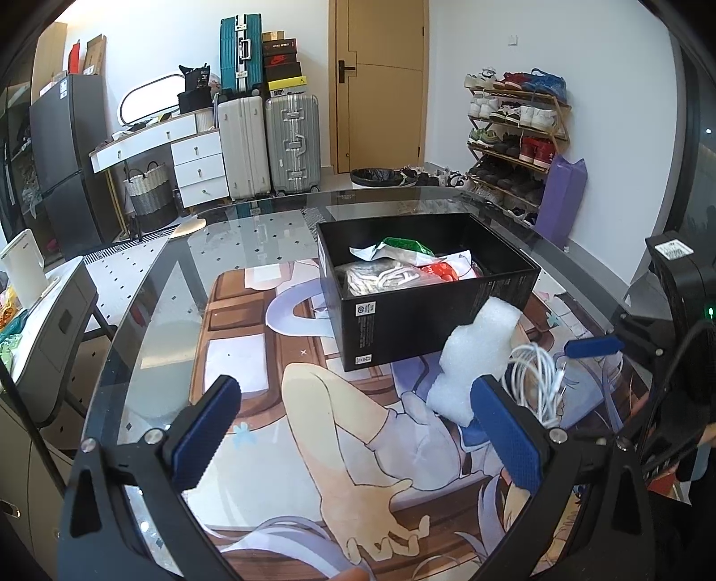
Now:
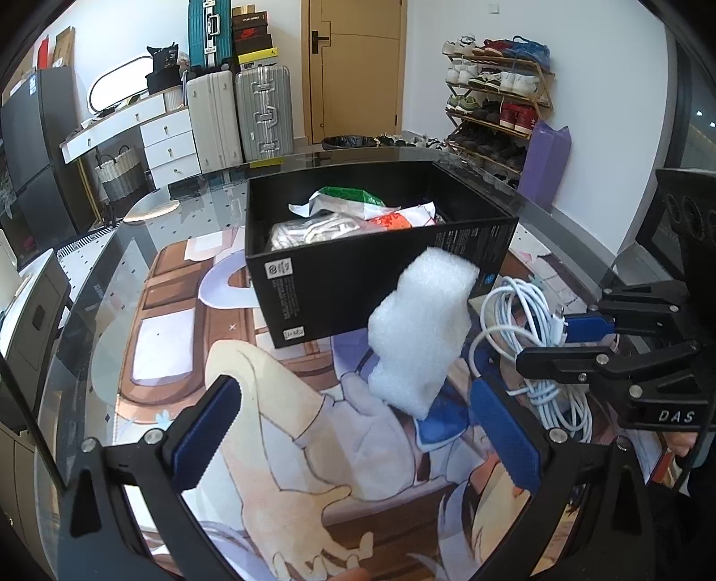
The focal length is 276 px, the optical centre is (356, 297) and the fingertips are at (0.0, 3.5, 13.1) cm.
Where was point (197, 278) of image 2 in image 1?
[261, 306]
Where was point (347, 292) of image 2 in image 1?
[410, 328]
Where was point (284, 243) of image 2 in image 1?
[360, 286]
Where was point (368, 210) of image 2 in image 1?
[420, 258]
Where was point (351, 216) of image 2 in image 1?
[407, 264]
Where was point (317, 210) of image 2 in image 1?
[380, 257]
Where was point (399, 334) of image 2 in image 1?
[460, 363]
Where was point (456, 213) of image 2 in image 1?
[490, 263]
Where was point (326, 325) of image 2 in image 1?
[389, 354]
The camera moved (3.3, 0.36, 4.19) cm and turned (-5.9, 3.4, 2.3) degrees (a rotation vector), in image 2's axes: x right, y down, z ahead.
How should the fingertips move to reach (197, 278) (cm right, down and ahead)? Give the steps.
In image 1: (261, 306)
Lens distortion: too large to triangulate
Estimated depth: about 22.0 cm
Right of the camera: about -14.5 cm
Down from the camera: about -1.7 cm
Offset = (right, down, depth) - fingertips = (-14.5, -1.7, 22.0) - (0.0, 3.5, 13.1) = (-14.5, -5.2, 8.9) cm
Between the fingers? no
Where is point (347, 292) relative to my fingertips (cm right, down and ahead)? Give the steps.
In image 1: (410, 328)
Lens distortion: small
Without the rotation = (410, 328) rotated by (5.9, -3.4, -2.3) degrees = (394, 297)
Disparity in x = 394 - 347 = 47 px
Pixels from centre = 394 - 356 = 38 px
Depth = (focal length * move right - pixels from centre * move ahead) / disparity = (276 * 3.3 - 38 * 4.19) / 47 = (910.8 - 159.22) / 47 = 751.58 / 47 = 16.0 cm
Right of the camera = (x - centre x) * depth / focal length = (347 - 356) * 16.0 / 276 = -0.5 cm
Down from the camera = (y - centre y) * depth / focal length = (292 - 297) * 16.0 / 276 = -0.3 cm
Offset = (right, down, depth) - fingertips = (-0.5, -0.3, 16.0) - (0.0, 3.5, 13.1) = (-0.5, -3.8, 2.9) cm
Between the fingers? no
